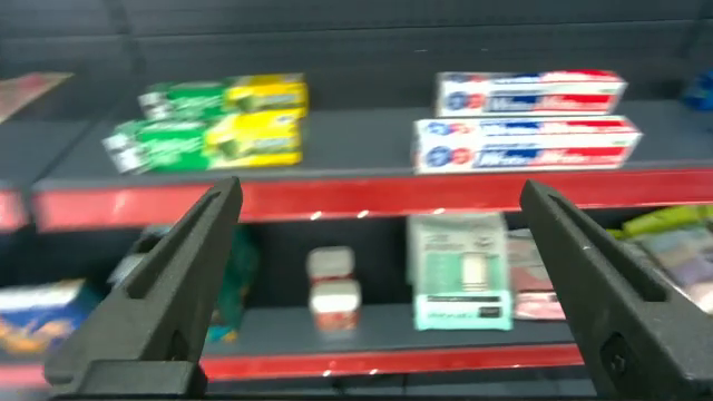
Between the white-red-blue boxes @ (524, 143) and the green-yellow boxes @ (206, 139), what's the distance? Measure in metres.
0.308 m

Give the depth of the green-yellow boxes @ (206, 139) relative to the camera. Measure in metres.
0.366 m

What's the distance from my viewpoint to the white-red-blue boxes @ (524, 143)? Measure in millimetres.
344 mm

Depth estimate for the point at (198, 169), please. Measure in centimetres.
38.5 cm

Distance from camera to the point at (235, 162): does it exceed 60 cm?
no

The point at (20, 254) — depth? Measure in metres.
0.779 m

